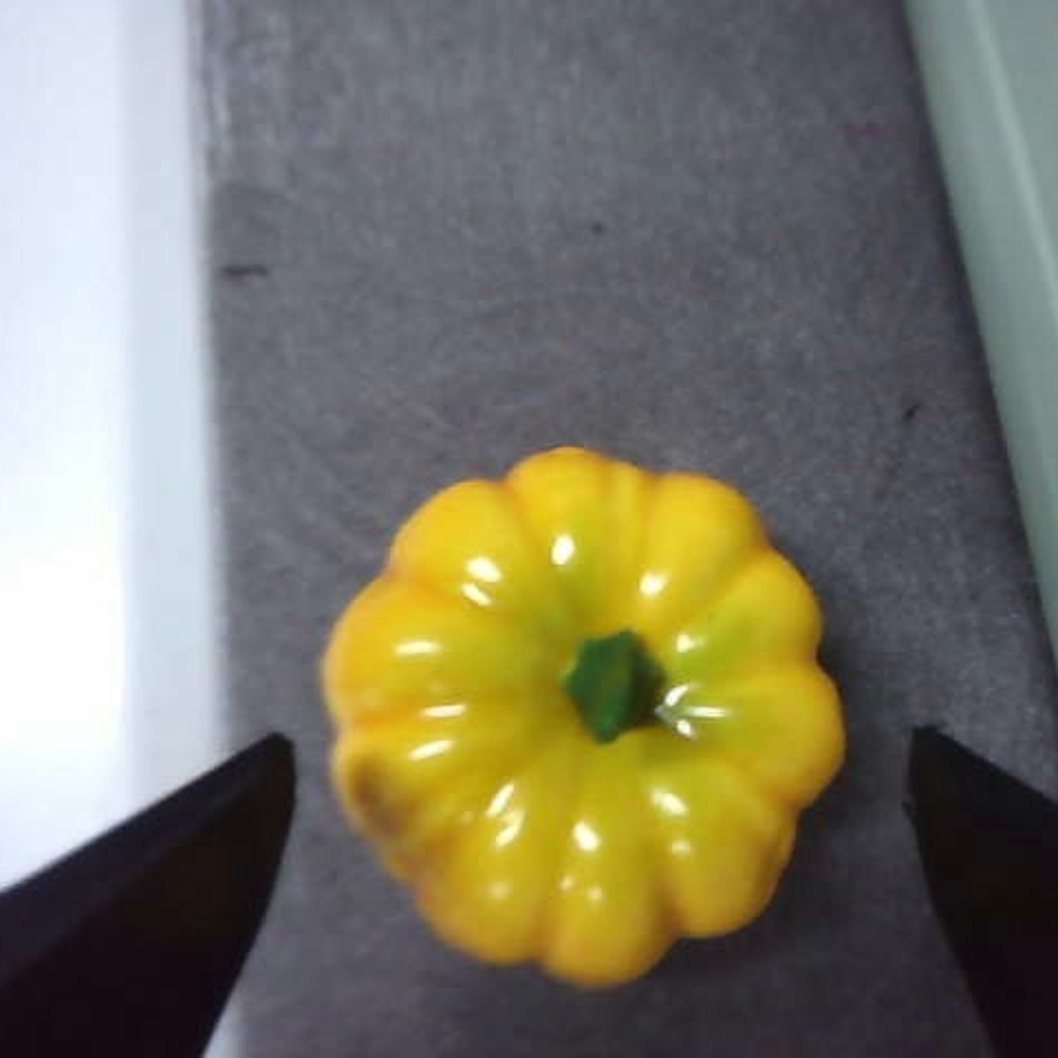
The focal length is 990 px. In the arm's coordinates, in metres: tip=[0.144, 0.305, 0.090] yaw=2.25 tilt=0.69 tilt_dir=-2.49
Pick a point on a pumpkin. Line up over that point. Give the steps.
Pumpkin: pixel (585, 710)
Going straight down, the gripper lands at: (603, 774)
Error right in the image ≈ -0.003 m
Error up in the image ≈ 0.009 m
Image right, in the arm's axes = (cos(yaw), sin(yaw)) = (cos(2.25), sin(2.25)) = (-0.628, 0.778)
Image up, in the arm's axes = (-sin(yaw), cos(yaw)) = (-0.778, -0.628)
Move = error right × image right + error up × image up = -0.003 × (-0.628, 0.778) + 0.009 × (-0.778, -0.628) = (-0.005, -0.008) m
Target = tip + move = (0.144, 0.305) + (-0.005, -0.008) = (0.139, 0.297) m
Length of the move = √((-0.005)² + (-0.008)²) = 0.009 m
Lined up to begin with (within 0.02 m)? 0.009 < 0.02, so yes
